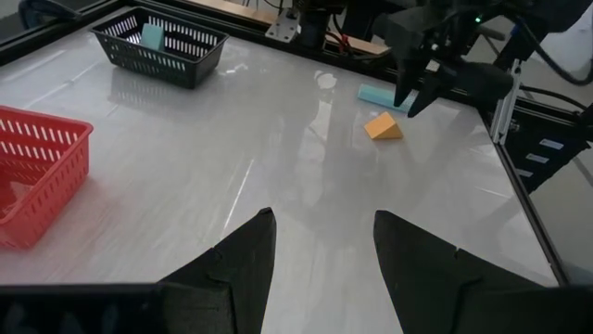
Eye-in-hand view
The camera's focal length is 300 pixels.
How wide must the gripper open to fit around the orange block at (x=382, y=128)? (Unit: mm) 42
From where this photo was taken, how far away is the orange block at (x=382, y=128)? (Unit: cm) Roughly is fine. 44
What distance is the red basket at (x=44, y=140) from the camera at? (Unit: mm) 273
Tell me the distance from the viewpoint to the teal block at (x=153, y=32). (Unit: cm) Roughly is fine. 46
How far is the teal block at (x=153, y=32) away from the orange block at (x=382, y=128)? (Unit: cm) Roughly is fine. 38
